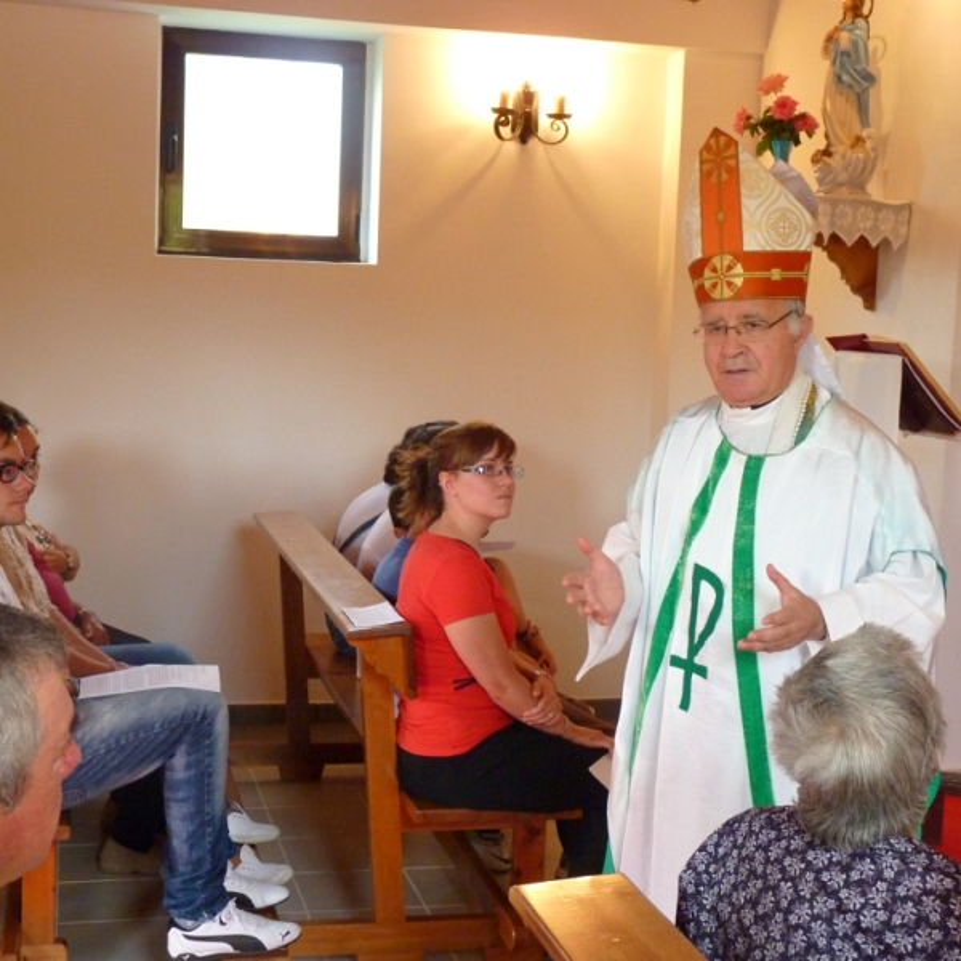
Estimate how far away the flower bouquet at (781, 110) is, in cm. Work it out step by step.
Edges: (759, 83), (800, 144)
Real size parallel to the image plane: about 20.6 cm
Size in the image = sqrt((800 - 759)^2 + (144 - 83)^2) = 73 px
Focal length: about 1430 px
Distance = focal length * real size / size in the image = 1430 * 20.6 / 73 = 403.5 cm
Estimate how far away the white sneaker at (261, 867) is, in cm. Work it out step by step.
Edges: (238, 850), (292, 878)
Real size parallel to the image plane: about 14.9 cm
Size in the image = sqrt((292 - 238)^2 + (878 - 850)^2) = 61 px
Distance = focal length * real size / size in the image = 1430 * 14.9 / 61 = 349.3 cm
